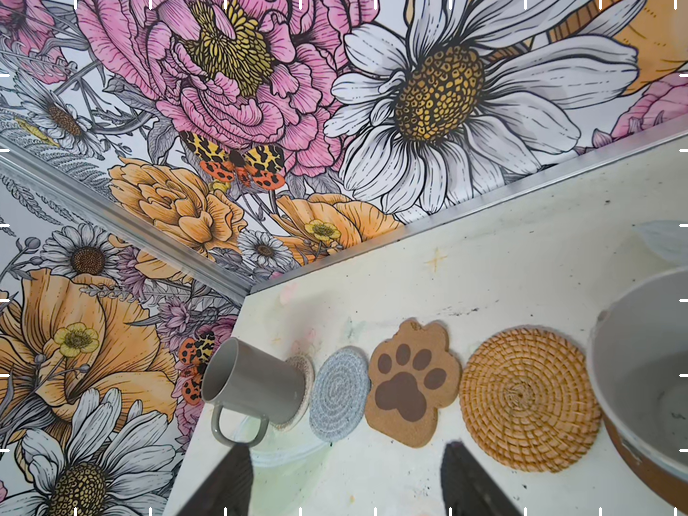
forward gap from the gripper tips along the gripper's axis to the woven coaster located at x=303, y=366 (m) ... 0.31
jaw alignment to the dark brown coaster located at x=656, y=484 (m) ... 0.19 right, 0.10 down
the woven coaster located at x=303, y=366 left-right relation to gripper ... left
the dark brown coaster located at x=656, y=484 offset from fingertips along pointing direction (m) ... 0.05
